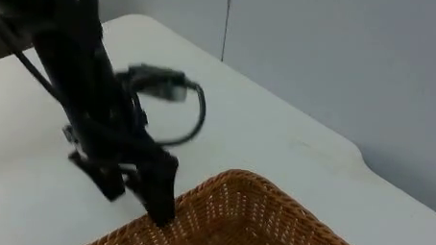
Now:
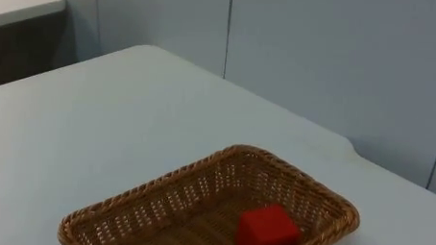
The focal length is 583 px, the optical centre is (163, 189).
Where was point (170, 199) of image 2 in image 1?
[154, 238]
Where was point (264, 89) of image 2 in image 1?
[266, 79]
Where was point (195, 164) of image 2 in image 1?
[183, 197]
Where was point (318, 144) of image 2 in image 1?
[323, 152]
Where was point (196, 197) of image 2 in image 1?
[184, 233]
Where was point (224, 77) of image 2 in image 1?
[222, 59]
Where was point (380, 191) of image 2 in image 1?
[390, 216]
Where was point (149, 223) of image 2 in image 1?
out of view
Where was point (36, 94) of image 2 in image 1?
[11, 83]
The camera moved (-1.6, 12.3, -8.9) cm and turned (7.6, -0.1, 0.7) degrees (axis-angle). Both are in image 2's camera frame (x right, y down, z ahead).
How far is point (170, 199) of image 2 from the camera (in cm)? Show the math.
Match in image 1: (154, 238)
Lens distortion: small
Corrected for the turn = (154, 238) rotated by (-7.6, 0.1, -0.7) degrees = (156, 317)
Disparity in y = 317 - 199 = 118 px
Pixels from centre = 317 - 189 = 128 px
Depth = (focal length × move down - pixels from centre × move ahead) / disparity = (583 × 12.3 - 128 × (-8.9)) / 118 = (7170.9 - (-1139.2)) / 118 = 8310.1 / 118 = 70.4 cm
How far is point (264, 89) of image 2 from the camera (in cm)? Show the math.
Match in image 1: (266, 79)
Lens distortion: small
Corrected for the turn = (266, 79) rotated by (-7.6, 0.1, -0.7) degrees = (265, 156)
Disparity in y = 156 - 89 = 67 px
Pixels from centre = 156 - 189 = -33 px
Depth = (focal length × move down - pixels from centre × move ahead) / disparity = (583 × 12.3 - (-33) × (-8.9)) / 67 = (7170.9 - 293.7) / 67 = 6877.2 / 67 = 102.6 cm
